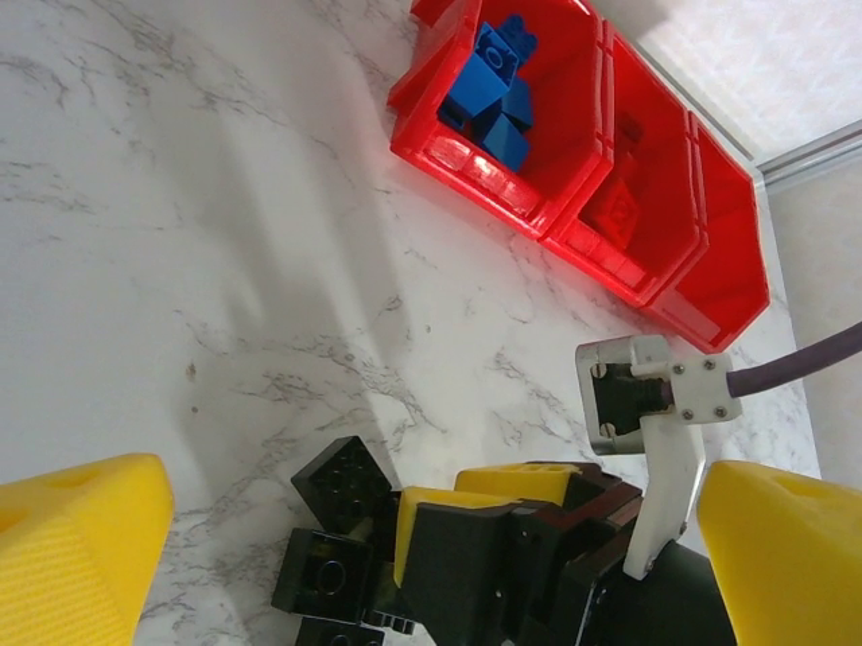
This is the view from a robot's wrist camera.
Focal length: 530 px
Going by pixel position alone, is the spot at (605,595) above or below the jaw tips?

below

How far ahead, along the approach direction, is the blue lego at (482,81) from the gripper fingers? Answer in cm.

26.9

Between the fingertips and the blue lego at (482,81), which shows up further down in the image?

the fingertips

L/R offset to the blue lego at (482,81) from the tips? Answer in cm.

2.6 to the right

